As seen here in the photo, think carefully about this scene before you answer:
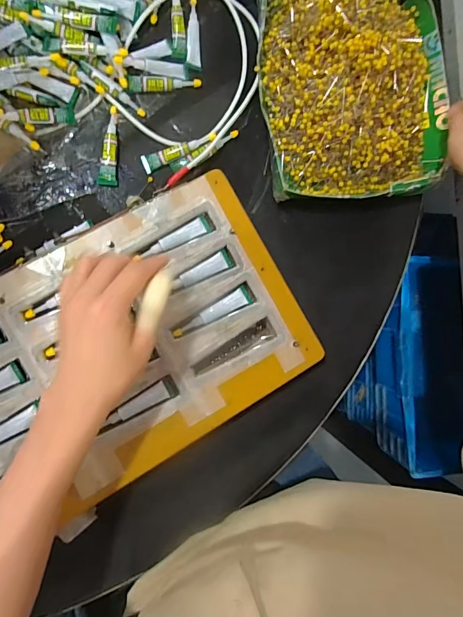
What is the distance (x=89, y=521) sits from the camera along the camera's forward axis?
0.419m

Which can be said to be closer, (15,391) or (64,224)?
(15,391)

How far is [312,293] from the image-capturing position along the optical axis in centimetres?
45.8

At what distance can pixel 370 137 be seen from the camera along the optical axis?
17.20 inches

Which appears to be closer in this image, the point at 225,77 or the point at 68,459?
the point at 68,459

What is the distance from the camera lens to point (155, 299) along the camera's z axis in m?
0.307

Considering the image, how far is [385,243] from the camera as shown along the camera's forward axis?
48.5 centimetres

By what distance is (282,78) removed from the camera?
42.9 centimetres

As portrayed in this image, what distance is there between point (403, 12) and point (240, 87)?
0.214m

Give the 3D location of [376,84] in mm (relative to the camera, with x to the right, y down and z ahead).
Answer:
(161, -250, 423)

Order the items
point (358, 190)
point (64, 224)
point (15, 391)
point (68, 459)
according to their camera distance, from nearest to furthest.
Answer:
point (68, 459) → point (15, 391) → point (64, 224) → point (358, 190)

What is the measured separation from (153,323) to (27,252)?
0.564 ft

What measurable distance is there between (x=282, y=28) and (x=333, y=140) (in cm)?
14.2

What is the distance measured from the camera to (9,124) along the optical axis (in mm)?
385

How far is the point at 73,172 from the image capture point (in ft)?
1.365

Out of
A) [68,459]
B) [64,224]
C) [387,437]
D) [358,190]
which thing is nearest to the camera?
[68,459]

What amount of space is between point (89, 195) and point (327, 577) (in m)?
0.387

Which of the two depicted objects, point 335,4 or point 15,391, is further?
point 335,4

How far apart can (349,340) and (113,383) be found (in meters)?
0.286

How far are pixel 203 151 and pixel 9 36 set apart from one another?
0.731 ft

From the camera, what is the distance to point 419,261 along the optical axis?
2.278 ft

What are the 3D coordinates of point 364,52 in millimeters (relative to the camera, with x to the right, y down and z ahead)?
(144, -279, 410)

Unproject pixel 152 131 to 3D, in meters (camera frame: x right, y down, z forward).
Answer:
(-0.088, -0.198, 0.424)
